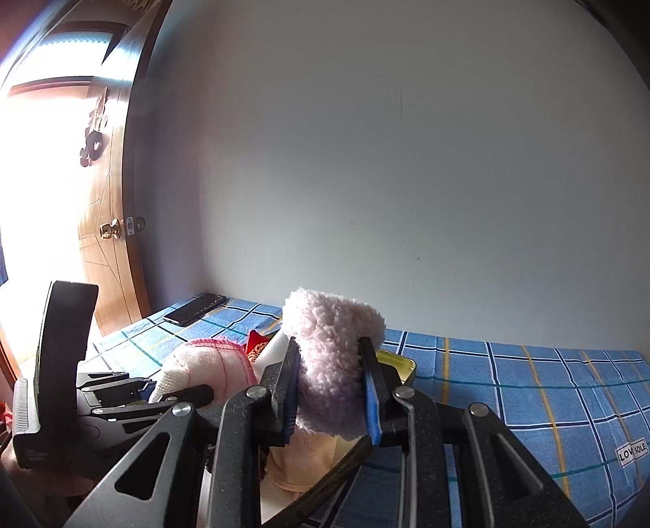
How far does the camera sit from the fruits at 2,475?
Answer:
not visible
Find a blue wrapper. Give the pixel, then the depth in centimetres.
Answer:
no blue wrapper visible
please estimate depth for the spot at 349,213
Answer:
42.0 centimetres
How far does the cloth at 207,366 lie from the point of view of this shot?
Answer:
19.1 centimetres
